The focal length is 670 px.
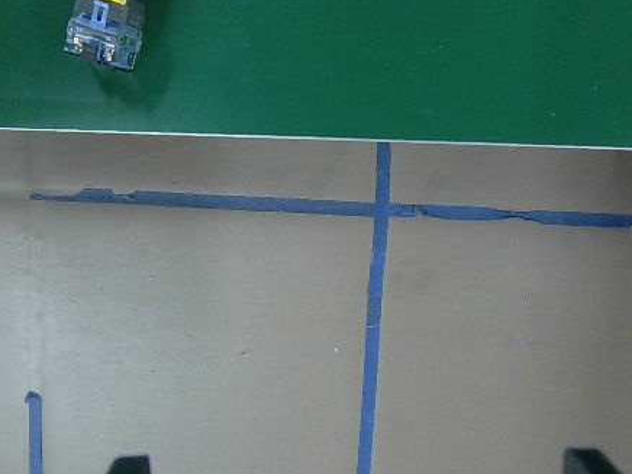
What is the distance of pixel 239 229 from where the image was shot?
1.543ft

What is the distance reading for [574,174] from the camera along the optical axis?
1.514 feet

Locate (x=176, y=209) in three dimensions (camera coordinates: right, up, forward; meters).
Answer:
(-0.098, 0.019, 0.468)

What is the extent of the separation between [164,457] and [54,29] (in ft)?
1.011

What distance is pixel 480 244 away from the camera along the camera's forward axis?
1.545 feet

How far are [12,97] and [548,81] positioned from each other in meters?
0.309

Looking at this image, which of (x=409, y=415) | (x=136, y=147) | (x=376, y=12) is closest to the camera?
(x=376, y=12)

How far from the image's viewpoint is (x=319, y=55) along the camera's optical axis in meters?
0.382

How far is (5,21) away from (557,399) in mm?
441

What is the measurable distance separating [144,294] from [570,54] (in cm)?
31.8

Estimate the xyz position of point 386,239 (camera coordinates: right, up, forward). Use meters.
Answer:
(0.049, -0.002, 0.471)

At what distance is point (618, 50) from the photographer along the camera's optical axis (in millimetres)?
381

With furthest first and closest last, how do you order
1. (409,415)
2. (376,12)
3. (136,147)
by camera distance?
(409,415), (136,147), (376,12)

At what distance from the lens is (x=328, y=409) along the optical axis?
493 mm

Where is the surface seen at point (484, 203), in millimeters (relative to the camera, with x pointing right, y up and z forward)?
(116, 23, 466)

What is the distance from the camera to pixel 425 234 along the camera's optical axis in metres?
0.470

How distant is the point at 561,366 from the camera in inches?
19.12

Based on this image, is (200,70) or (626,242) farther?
(626,242)

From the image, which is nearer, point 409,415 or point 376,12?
point 376,12

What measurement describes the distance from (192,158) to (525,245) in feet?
0.783

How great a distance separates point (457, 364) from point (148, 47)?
0.300 meters

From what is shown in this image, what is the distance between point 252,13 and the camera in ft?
1.245
